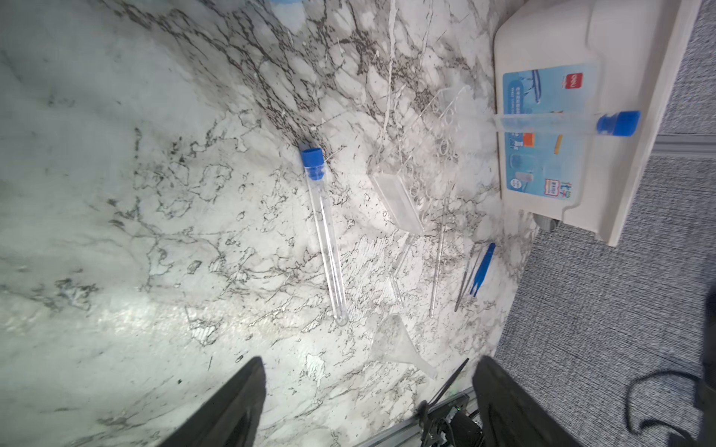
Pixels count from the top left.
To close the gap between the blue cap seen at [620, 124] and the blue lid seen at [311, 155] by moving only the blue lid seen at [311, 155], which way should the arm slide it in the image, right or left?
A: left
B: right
B
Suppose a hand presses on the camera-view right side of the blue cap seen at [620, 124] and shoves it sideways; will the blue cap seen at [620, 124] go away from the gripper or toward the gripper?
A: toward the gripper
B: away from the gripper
A
